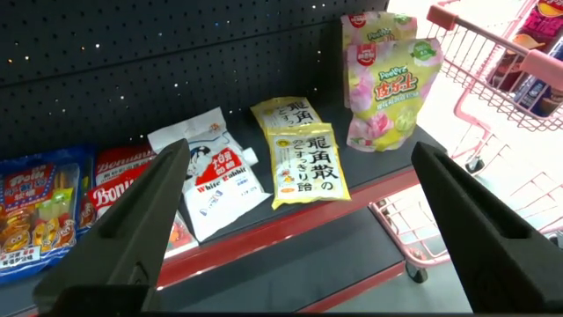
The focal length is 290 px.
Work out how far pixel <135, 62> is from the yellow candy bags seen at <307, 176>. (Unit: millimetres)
Best guess: 364 millimetres.

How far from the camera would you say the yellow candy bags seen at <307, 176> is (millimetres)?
That's 506 millimetres.

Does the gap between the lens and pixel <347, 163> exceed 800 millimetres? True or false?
False.

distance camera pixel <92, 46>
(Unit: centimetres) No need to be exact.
Depth: 46 centimetres.

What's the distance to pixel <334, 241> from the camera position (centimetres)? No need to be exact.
Around 87 centimetres.

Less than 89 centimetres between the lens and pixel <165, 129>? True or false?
True.

